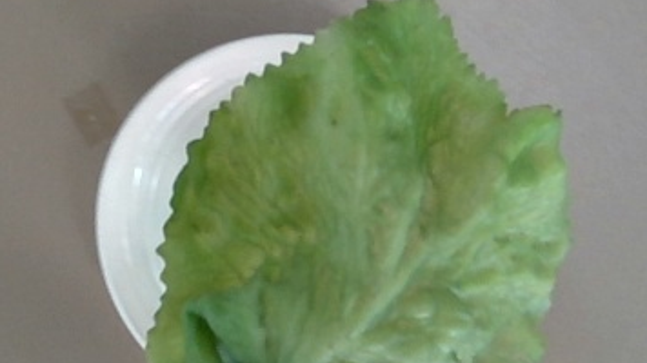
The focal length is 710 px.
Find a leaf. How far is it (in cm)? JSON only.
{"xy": [369, 215], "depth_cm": 14.6}
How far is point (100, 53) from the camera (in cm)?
37.0
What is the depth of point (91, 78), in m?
0.372
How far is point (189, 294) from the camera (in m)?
0.148
